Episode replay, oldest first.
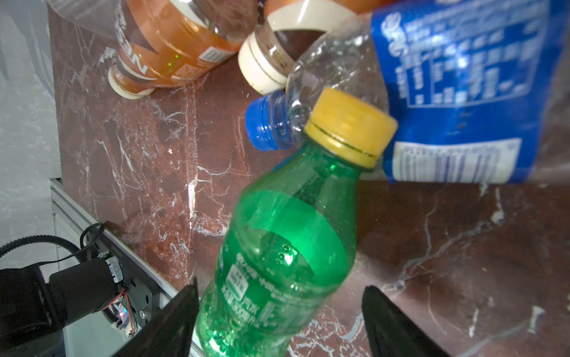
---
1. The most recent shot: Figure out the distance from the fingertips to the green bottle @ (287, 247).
3.4 centimetres.
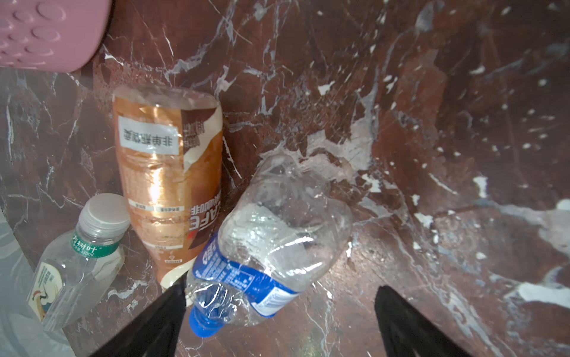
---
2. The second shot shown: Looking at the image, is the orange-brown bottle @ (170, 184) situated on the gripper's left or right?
Left.
